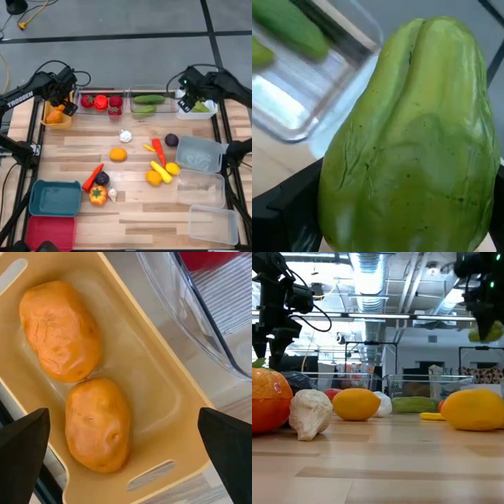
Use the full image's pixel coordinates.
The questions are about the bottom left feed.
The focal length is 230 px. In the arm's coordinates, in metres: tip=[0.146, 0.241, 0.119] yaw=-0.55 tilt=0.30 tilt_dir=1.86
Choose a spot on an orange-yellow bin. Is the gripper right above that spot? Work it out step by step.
Orange-yellow bin: pixel (171, 385)
Spot straight below the gripper: (142, 381)
Error right in the image ≈ 0.028 m
Error up in the image ≈ -0.002 m
Image right, in the arm's axes = (cos(yaw), sin(yaw)) = (cos(-0.55), sin(-0.55)) = (0.853, -0.523)
Image up, in the arm's axes = (-sin(yaw), cos(yaw)) = (0.523, 0.853)
Move = error right × image right + error up × image up = 0.028 × (0.853, -0.523) + (-0.002) × (0.523, 0.853) = (0.023, -0.016) m
Goal = tip + move = (0.146, 0.241) + (0.023, -0.016) = (0.169, 0.225) m
Length of the move = √(0.023² + (-0.016)²) = 0.028 m
Lined up (within 0.02 m)? 0.028 ≥ 0.02, so no
